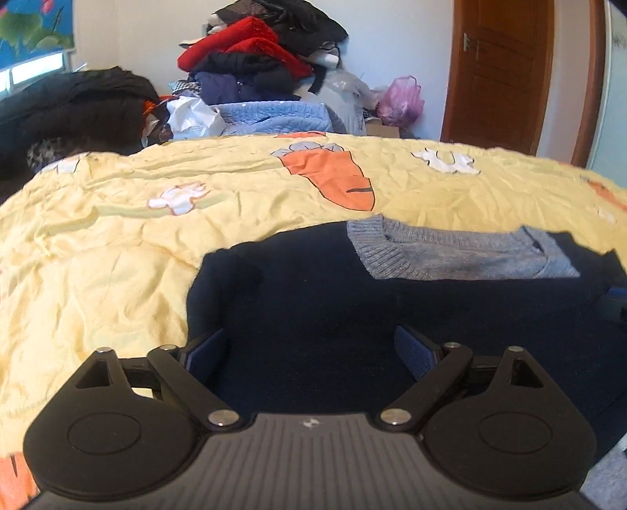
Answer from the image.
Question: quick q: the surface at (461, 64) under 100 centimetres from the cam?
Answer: no

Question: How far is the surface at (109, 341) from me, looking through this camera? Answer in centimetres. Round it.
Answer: about 14 centimetres

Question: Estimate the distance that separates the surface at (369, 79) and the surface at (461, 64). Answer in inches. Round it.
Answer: about 28 inches

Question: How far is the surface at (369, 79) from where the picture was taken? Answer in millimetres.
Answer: about 1765 millimetres

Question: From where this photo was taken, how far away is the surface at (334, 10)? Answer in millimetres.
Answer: about 1460 millimetres

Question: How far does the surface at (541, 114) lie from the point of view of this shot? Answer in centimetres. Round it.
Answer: about 162 centimetres

